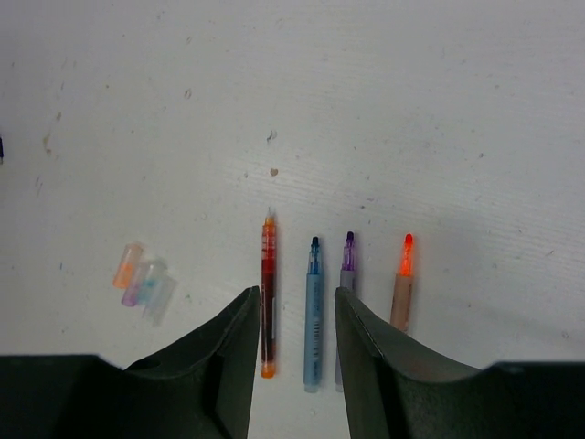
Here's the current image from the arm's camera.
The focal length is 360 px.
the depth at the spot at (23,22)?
Approximately 38 centimeters
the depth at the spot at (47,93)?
Approximately 37 centimeters
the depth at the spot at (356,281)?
Approximately 24 centimeters
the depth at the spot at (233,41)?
Approximately 28 centimeters
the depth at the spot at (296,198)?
Approximately 26 centimeters
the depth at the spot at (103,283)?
Approximately 33 centimeters
